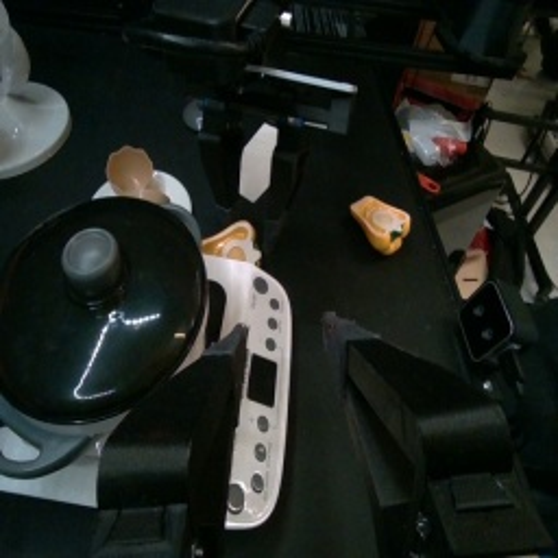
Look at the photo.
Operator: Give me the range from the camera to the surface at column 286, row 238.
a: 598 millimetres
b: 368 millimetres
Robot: b: 368 millimetres
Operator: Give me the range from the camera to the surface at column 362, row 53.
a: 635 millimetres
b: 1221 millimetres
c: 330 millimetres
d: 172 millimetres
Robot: a: 635 millimetres
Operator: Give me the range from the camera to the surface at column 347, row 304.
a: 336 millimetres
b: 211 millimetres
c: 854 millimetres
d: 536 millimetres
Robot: a: 336 millimetres
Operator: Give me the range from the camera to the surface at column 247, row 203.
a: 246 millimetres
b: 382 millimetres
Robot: b: 382 millimetres
